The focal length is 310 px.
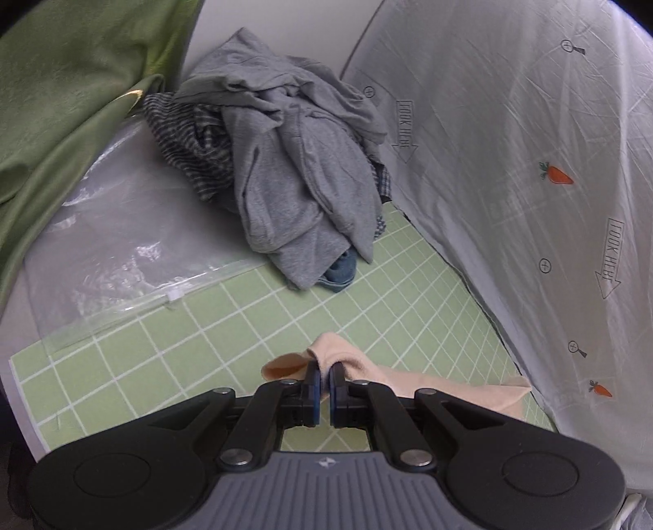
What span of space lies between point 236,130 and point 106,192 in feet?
0.538

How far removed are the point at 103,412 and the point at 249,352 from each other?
0.146m

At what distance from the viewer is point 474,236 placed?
21.94 inches

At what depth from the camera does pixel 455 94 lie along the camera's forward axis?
44.9 centimetres

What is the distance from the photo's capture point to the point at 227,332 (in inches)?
10.81

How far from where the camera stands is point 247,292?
1.013ft

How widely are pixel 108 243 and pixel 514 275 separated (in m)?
0.656

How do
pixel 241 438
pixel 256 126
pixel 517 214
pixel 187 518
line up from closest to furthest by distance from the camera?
pixel 187 518
pixel 241 438
pixel 256 126
pixel 517 214

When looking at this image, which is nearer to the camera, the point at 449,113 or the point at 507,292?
the point at 449,113

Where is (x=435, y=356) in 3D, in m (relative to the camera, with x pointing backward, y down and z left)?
(-0.414, 0.084, -0.158)

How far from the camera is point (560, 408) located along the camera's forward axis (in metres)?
0.526

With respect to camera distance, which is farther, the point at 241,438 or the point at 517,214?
the point at 517,214

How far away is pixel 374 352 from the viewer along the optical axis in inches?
14.01

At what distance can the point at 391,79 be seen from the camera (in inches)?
20.24

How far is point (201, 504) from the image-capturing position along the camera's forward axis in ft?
0.145

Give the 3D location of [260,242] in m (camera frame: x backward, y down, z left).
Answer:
(-0.312, -0.058, 0.069)

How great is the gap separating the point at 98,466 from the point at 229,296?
0.256 meters

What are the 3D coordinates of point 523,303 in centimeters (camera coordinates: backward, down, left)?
(-53.1, 1.1, -40.6)

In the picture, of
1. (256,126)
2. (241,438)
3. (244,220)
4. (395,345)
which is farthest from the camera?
(395,345)

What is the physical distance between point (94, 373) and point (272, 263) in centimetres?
22.3

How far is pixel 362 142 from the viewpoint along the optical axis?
1.455 ft

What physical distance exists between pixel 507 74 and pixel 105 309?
0.672 m

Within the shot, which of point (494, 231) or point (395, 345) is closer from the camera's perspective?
point (395, 345)
